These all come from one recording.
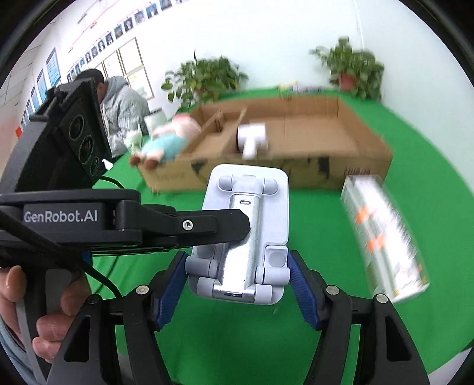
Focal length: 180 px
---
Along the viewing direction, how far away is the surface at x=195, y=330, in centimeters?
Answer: 14.5
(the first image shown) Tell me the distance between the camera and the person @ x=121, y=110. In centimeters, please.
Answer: 68.4
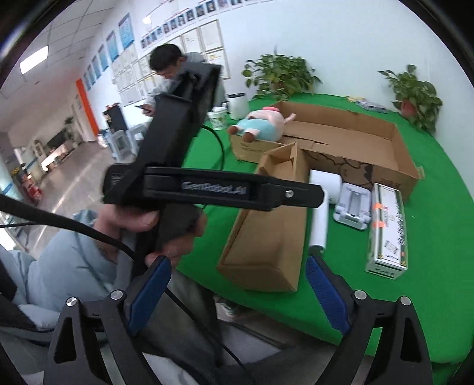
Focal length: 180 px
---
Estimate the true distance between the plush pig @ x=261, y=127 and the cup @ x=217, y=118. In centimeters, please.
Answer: 29.1
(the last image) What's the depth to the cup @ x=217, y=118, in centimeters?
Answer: 60.1
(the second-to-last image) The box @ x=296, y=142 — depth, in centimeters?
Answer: 34.6
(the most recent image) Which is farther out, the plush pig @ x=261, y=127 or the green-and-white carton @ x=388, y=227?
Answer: plush pig
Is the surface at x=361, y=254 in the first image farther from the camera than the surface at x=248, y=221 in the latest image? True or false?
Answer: False.
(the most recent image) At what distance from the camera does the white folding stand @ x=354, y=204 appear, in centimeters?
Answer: 27.0
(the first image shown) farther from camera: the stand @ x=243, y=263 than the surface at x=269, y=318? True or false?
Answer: False.
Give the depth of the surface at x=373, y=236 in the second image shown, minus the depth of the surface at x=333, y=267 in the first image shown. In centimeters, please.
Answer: 5.0
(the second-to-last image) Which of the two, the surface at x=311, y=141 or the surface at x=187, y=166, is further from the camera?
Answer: surface at x=311, y=141
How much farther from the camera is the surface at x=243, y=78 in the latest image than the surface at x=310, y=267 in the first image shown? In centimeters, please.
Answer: 103.7
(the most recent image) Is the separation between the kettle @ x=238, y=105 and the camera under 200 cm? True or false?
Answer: True.
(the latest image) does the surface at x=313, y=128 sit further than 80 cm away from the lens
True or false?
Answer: False.
